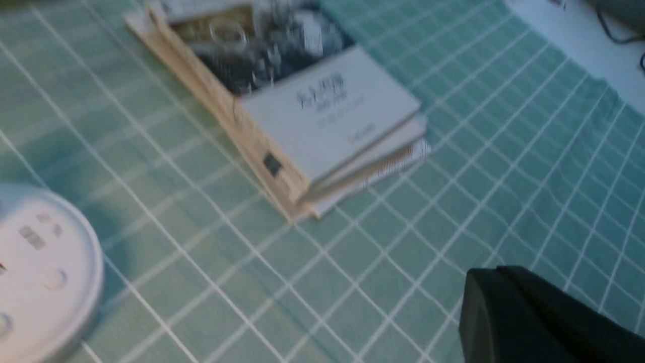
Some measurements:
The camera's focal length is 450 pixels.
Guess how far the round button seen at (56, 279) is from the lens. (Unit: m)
about 0.326 metres
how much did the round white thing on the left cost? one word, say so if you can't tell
Unknown
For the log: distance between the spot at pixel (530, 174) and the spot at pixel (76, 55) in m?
about 0.566 metres
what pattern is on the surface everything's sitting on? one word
Grid
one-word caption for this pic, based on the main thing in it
Books
